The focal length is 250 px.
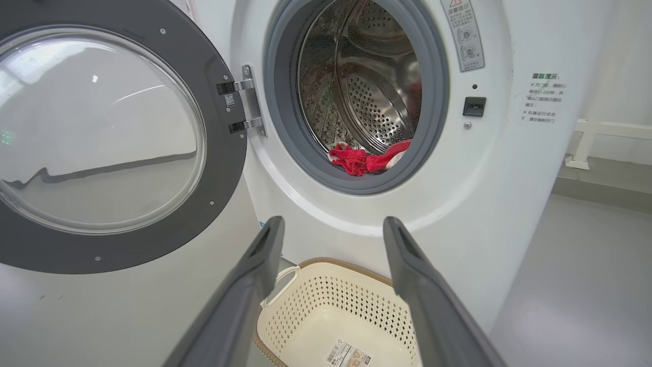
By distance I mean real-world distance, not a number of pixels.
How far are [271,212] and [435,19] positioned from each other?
50.7cm

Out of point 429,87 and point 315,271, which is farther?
point 315,271

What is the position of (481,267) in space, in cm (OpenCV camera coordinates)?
(22.6, 9.5, 35.6)

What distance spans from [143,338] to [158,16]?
0.67 m

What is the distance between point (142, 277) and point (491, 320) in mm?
924

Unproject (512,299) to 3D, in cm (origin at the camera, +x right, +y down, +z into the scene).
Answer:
(43.1, 22.5, 55.8)

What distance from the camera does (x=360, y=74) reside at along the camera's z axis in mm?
720

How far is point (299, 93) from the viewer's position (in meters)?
0.53

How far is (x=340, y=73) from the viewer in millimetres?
756

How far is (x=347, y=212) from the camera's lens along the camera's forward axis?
0.50 m

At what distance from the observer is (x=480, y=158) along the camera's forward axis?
0.30 meters

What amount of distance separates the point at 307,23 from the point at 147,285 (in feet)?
2.68

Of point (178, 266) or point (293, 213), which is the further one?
point (178, 266)

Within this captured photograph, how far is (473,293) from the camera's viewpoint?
38.5 centimetres

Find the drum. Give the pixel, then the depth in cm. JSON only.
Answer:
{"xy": [376, 102], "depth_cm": 73.2}

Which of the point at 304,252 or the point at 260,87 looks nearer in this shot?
the point at 260,87

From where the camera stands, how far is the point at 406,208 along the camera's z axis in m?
0.41

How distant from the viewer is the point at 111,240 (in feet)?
1.32
